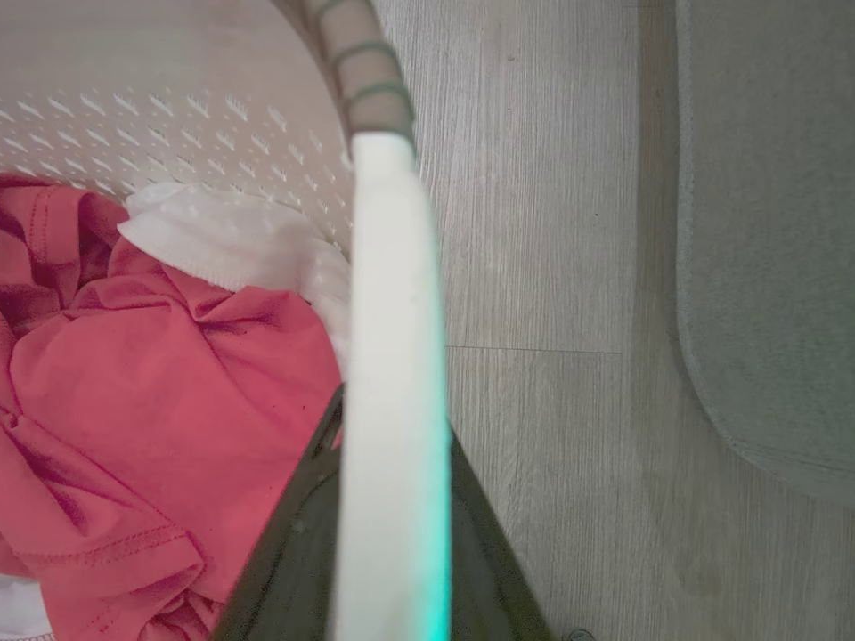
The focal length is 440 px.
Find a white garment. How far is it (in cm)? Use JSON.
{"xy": [226, 237], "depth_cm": 17.4}
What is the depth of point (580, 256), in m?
0.380
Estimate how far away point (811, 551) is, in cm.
34.3
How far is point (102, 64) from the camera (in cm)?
13.5
